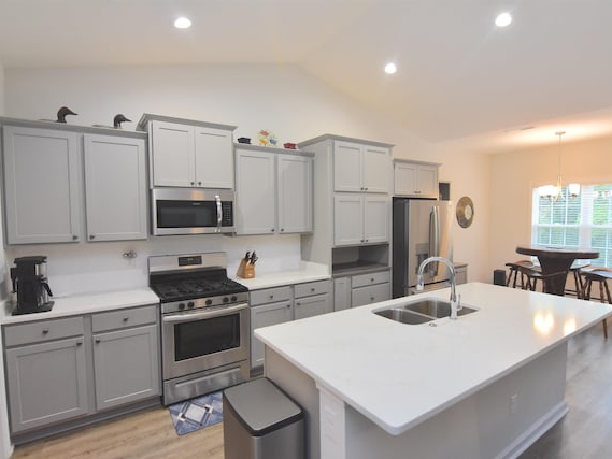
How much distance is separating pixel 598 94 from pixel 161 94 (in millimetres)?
4399

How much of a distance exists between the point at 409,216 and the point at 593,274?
2.64 meters

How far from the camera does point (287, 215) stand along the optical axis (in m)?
3.68

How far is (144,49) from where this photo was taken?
9.39 feet

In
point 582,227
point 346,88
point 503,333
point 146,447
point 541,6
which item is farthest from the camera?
point 582,227

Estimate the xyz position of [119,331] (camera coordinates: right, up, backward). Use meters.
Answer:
(-1.39, -0.76, -2.54)

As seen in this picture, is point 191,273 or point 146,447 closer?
point 146,447

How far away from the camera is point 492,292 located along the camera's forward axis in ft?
9.18

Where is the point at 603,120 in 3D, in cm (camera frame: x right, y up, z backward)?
(370, 135, -422)

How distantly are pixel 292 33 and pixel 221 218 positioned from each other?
191 centimetres

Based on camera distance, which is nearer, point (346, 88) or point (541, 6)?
point (541, 6)

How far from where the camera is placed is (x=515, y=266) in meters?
5.01

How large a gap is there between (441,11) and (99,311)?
3.71 m

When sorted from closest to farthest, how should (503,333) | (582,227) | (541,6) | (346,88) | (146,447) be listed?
(503,333), (146,447), (541,6), (346,88), (582,227)

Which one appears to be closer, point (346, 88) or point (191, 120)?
point (191, 120)

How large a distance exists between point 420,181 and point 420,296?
2.42m

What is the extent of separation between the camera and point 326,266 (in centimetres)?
371

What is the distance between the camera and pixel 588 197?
5400 millimetres

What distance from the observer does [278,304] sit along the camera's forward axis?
330 cm

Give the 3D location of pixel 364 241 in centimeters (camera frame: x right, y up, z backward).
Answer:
(67, -14, -395)

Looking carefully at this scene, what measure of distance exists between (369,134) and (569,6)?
2.43 meters

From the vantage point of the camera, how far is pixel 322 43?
11.9 ft

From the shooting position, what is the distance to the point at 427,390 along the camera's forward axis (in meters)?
1.30
